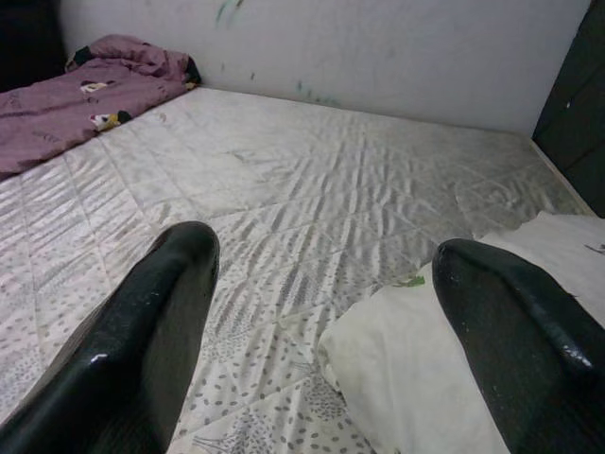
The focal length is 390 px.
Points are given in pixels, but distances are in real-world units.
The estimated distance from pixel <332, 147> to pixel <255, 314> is 67.1 centimeters.
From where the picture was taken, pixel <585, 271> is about 44.5 centimeters away.
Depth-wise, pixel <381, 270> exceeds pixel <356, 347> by 25.7 centimeters.
